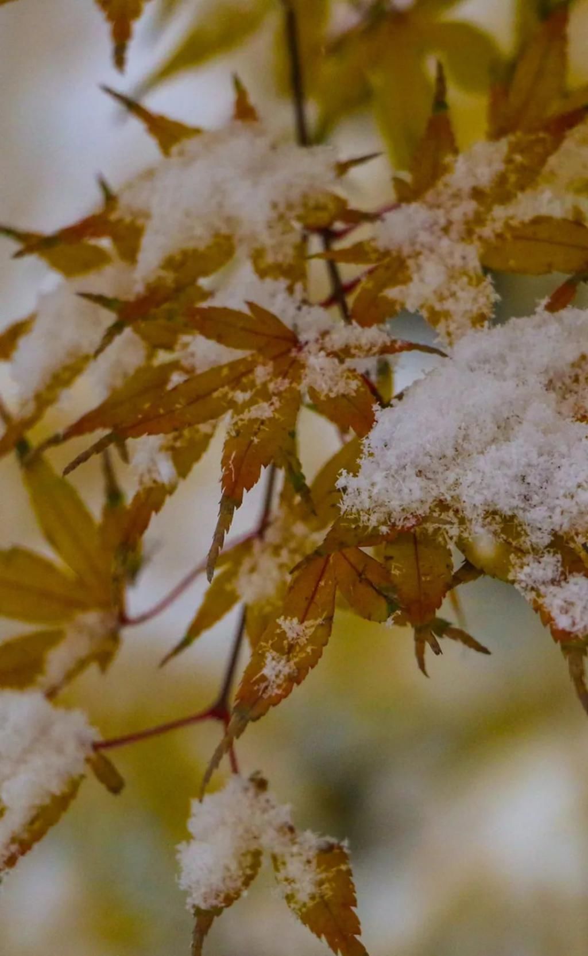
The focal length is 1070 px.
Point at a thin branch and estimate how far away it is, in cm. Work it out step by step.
Position in the image: (178, 589)
Edges: (122, 625), (266, 520)
Span in the image = √((266 − 122)² + (625 − 520)²) = 178 px
Physical span ≈ 3.1 cm
Distance = focal length × physical span ÷ span in the image = 1070 × 3.1 ÷ 178 = 18.6 cm
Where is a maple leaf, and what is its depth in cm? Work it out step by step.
Position in the image: (250, 394)
Edges: (63, 437), (428, 348)
Span in the image = √((428 − 63)² + (437 − 348)²) = 376 px
Physical span ≈ 4.9 cm
Distance = focal length × physical span ÷ span in the image = 1070 × 4.9 ÷ 376 = 13.9 cm
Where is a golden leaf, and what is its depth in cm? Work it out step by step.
Position in the image: (69, 527)
Edges: (28, 454), (109, 603)
Span in the image = √((109 − 28)² + (603 − 454)²) = 170 px
Physical span ≈ 2.9 cm
Distance = focal length × physical span ÷ span in the image = 1070 × 2.9 ÷ 170 = 18.3 cm
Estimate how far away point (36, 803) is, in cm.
15.0
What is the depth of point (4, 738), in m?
0.159
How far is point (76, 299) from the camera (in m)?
0.176
